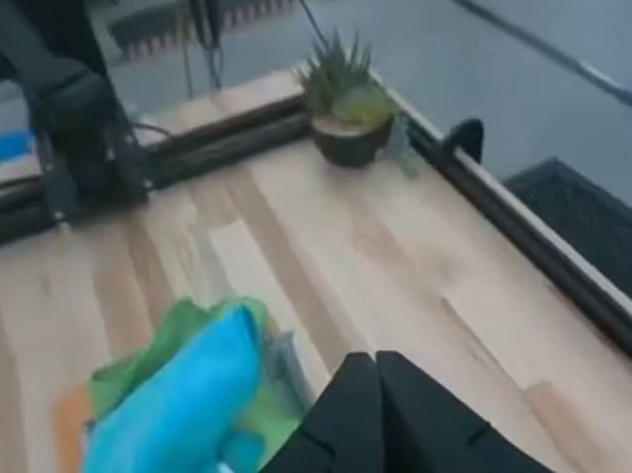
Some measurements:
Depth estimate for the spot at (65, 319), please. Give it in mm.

The depth is 610mm.

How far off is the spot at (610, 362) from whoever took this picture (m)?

Maybe 0.50m.

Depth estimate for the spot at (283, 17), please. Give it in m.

It's 3.14m away.

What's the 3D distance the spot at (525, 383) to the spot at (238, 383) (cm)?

I'd say 25cm.

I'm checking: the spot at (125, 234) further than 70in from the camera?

no

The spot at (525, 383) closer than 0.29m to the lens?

no

